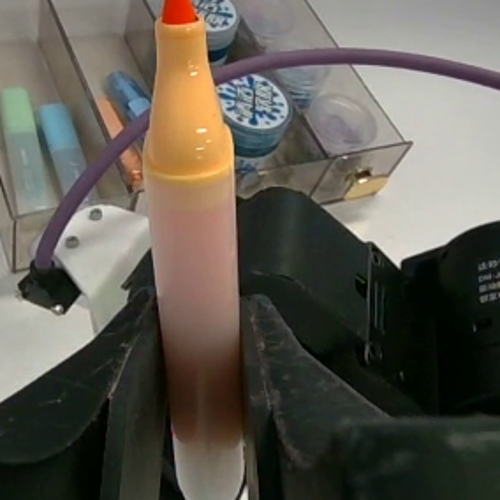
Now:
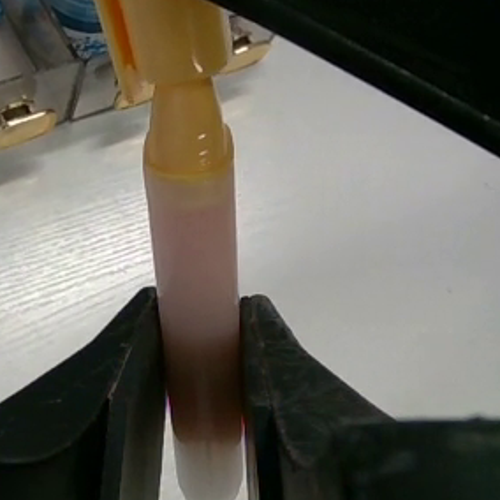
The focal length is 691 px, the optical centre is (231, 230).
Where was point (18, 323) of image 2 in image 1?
hidden
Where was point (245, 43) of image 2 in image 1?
[366, 175]
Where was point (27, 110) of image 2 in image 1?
hidden
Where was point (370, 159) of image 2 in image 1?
hidden
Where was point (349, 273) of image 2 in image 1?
hidden
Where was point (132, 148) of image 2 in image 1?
hidden
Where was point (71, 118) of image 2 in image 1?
hidden
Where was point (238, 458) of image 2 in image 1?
on the gripper
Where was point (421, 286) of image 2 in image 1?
out of view
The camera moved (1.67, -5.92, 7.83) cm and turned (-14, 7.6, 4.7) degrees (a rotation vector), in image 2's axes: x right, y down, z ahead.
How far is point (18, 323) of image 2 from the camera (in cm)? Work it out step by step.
Match in image 1: hidden, so can't triangulate
Depth by eye ≈ 37.4 cm
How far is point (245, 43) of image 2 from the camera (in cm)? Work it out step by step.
Match in image 1: (366, 175)
Lens distortion: small
With the camera's turn undone = (366, 175) rotated by (14, -7.6, -4.7) degrees = (265, -7)
Disparity in y = -7 - 43 = -50 px
Pixels from centre = -7 - 230 = -237 px
Depth = (focal length × move down - pixels from centre × move ahead) / disparity = (691 × (-5.92) - (-237) × 7.83) / (-50) = (-4090.72 - (-1855.71)) / (-50) = -2235.01 / (-50) = 44.7 cm
